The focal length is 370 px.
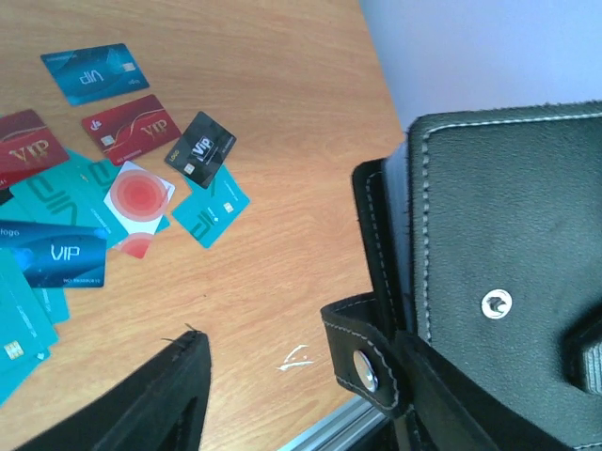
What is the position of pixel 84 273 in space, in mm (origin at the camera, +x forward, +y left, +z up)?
(315, 184, -44)

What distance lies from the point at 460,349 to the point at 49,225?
13.01 inches

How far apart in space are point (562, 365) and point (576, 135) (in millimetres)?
65

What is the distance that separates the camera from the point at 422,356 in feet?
0.258

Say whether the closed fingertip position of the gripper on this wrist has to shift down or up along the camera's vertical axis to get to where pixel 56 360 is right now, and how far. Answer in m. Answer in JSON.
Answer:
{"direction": "down", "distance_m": 0.076}

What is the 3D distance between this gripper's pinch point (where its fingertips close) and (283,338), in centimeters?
33.8

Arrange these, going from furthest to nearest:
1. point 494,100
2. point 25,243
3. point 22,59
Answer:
point 494,100
point 22,59
point 25,243

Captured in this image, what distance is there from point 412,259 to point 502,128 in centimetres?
4.1

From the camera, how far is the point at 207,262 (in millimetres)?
388

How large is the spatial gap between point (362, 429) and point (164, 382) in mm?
455

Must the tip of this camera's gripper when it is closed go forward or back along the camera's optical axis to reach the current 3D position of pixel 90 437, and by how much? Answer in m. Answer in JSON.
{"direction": "back", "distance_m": 0.044}

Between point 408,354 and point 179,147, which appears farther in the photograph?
point 179,147

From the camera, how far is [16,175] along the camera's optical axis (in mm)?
304

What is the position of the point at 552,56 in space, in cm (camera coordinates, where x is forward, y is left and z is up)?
(53.4, -37.3, 24.3)

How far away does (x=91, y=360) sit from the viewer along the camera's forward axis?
0.997ft

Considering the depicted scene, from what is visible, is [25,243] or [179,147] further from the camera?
[179,147]

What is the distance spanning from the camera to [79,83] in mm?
354

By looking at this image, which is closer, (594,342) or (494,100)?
(594,342)

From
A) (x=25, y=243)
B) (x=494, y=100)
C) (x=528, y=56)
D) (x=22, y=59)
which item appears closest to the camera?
(x=25, y=243)

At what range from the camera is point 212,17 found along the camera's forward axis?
0.475m

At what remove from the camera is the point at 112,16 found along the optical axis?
1.287 feet

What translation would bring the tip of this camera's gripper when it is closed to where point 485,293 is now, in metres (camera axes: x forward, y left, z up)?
(0.005, -0.051, 0.014)

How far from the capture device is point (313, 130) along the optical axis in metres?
0.537

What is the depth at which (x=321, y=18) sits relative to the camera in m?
0.619

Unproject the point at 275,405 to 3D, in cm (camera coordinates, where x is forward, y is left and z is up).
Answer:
(39.2, 2.4, -19.6)

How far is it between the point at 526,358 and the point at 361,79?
614mm

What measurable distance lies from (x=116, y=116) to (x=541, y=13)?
0.599 metres
